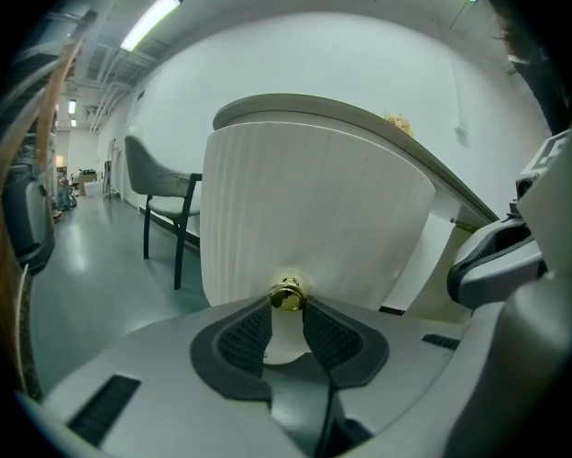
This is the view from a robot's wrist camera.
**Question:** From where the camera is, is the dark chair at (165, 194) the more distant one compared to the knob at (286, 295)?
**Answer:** yes

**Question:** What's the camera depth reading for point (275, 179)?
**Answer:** Point (275, 179) sits 102 millimetres from the camera.

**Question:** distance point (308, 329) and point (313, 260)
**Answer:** The vector from point (308, 329) to point (313, 260) has a length of 59 millimetres.

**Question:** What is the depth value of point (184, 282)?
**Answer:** Point (184, 282) sits 746 millimetres from the camera.

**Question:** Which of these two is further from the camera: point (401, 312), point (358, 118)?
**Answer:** Between point (401, 312) and point (358, 118), the object deeper in the scene is point (401, 312).

